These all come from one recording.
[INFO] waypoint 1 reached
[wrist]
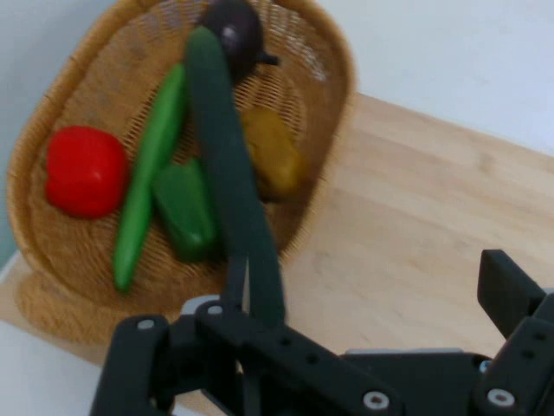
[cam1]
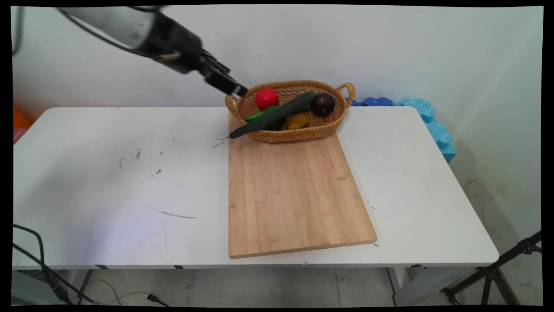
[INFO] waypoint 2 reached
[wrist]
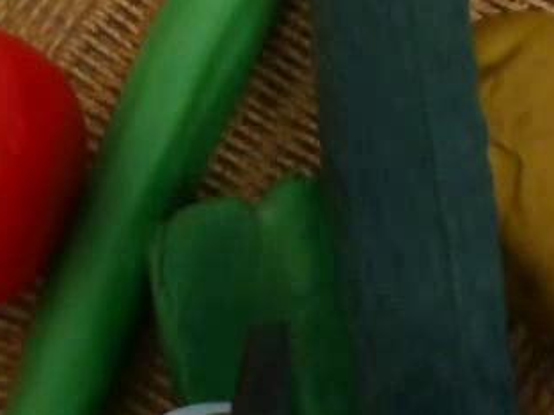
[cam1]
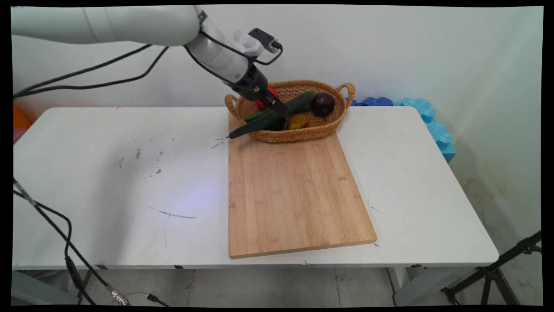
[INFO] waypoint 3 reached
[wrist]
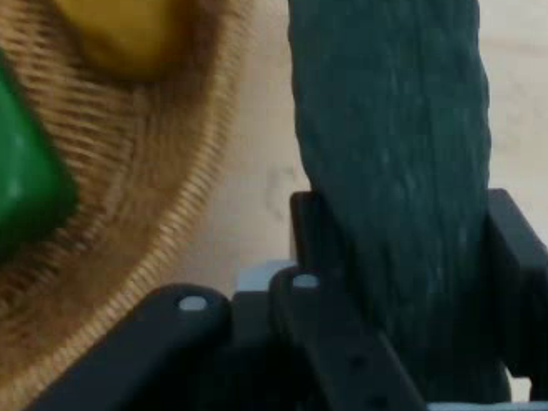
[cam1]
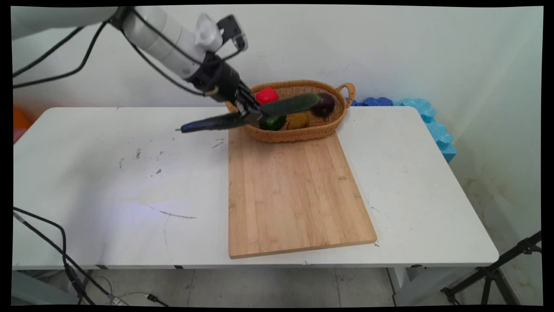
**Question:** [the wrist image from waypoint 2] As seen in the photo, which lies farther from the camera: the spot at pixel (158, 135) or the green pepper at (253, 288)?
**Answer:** spot at pixel (158, 135)

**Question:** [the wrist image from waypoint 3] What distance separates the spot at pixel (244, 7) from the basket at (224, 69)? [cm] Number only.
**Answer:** 2.4

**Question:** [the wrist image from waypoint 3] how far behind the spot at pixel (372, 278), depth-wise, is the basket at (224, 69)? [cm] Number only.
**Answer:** 15.8

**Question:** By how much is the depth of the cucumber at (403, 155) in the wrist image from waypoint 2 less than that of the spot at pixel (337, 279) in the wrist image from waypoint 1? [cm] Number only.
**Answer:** 26.2

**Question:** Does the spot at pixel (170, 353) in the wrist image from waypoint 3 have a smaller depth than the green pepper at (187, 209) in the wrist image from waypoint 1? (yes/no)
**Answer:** yes

